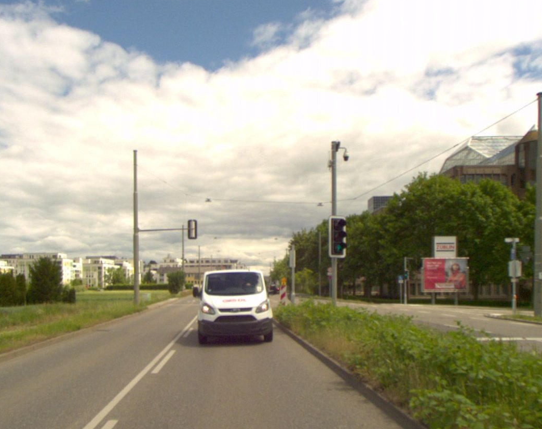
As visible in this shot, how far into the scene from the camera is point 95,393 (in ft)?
22.6

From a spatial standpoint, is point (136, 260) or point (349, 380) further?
point (136, 260)

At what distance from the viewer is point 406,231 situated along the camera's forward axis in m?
53.3

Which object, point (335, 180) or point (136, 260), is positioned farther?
point (136, 260)

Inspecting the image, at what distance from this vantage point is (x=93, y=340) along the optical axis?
13.6 m

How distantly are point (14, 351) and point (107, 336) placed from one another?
4.75 meters

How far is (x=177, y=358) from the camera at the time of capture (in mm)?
10253

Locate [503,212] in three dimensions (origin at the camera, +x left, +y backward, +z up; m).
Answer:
(-21.42, -46.71, -0.15)

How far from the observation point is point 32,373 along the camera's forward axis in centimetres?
851

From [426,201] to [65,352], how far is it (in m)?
48.0

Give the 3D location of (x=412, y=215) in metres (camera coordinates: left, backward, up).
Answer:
(-15.11, -53.64, -0.39)

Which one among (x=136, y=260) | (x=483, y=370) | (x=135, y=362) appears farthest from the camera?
(x=136, y=260)

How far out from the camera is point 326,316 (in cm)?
1304

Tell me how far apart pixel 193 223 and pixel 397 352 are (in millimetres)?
27365

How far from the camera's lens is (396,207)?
195 ft

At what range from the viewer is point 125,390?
7.16 meters

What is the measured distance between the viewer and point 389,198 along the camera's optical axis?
61.0 metres

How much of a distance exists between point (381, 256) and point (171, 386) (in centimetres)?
5403

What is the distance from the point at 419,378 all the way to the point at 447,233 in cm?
4733

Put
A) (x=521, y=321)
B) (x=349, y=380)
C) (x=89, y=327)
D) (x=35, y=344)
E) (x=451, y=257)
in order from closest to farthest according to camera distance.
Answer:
1. (x=349, y=380)
2. (x=35, y=344)
3. (x=89, y=327)
4. (x=521, y=321)
5. (x=451, y=257)

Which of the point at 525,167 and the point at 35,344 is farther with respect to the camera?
the point at 525,167

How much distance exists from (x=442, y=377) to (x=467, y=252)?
50.7 meters

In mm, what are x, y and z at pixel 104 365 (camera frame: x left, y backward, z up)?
(3551, -9338, -3162)
